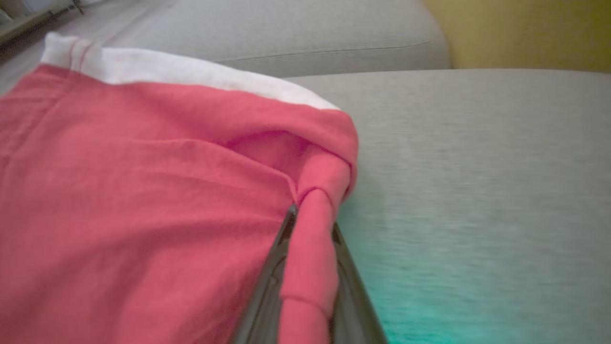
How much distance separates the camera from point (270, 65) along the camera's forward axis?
0.346m

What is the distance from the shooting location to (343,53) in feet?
1.107

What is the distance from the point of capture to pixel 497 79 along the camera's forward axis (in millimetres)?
214

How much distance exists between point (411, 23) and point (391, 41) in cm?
6.5

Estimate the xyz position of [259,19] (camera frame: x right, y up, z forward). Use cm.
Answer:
(-7.5, 28.0, 37.8)

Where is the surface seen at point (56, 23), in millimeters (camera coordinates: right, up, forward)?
(-2323, 1570, 2022)

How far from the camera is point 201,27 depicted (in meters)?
0.387

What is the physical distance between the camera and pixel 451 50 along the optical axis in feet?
1.244

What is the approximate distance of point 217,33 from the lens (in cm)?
37.1

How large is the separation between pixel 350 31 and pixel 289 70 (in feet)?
0.348

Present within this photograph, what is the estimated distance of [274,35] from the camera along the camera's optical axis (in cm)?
35.3

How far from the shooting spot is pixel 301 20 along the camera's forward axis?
1.196ft

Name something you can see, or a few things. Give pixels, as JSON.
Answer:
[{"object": "red cloth", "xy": [143, 215]}]

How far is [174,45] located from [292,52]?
195 millimetres

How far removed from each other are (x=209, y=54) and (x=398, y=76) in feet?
0.928
